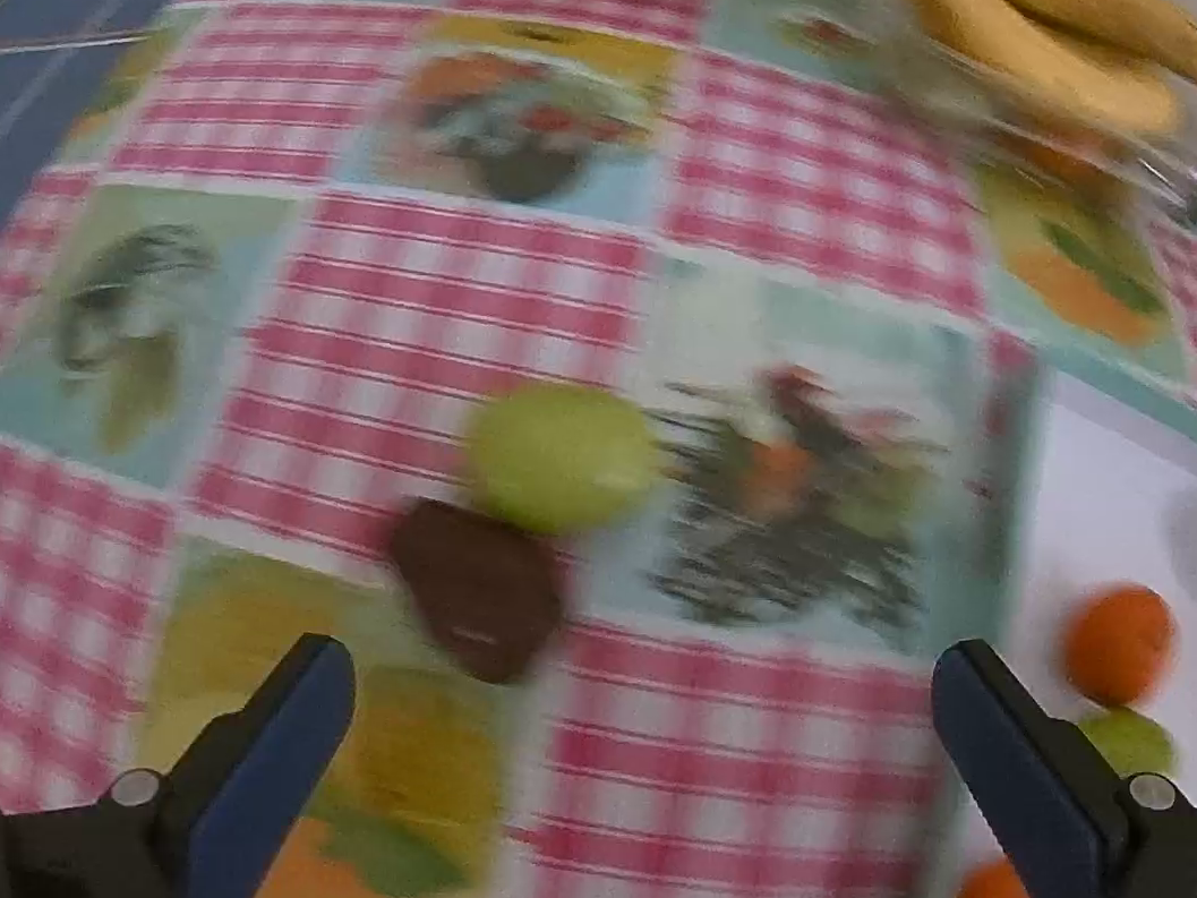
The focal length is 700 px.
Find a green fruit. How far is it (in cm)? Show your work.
Pixel: (558, 459)
Edge pixels: (468, 457), (658, 457)
Apparent size = 658 - 468 = 190 px
Physical size ≈ 4.7 cm
Depth = focal length × physical size / apparent size = 700 × 4.7 / 190 = 17.3 cm
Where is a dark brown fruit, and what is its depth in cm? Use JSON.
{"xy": [484, 581], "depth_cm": 15.6}
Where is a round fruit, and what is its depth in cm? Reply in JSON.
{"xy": [1119, 642], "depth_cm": 16.2}
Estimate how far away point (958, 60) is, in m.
0.219
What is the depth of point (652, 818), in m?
0.164
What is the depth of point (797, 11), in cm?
30.8
